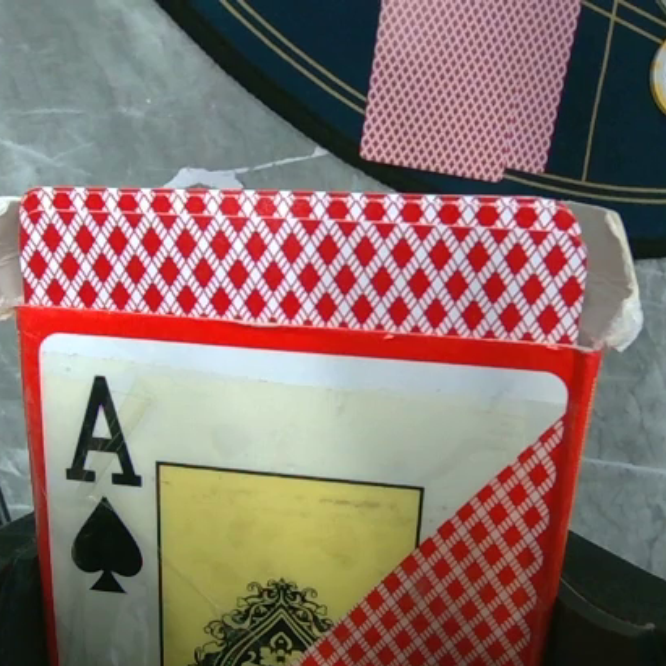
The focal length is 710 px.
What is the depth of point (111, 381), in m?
0.081
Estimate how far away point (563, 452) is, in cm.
7.5
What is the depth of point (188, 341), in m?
0.078
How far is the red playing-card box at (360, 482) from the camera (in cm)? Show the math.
True size ≈ 6.3 cm
Opposite edges: (34, 482), (574, 482)
Size in pixels = 574 − 34 = 540 px
Distance = focal length × true size ÷ size in pixels = 710 × 6.3 ÷ 540 = 8.3 cm
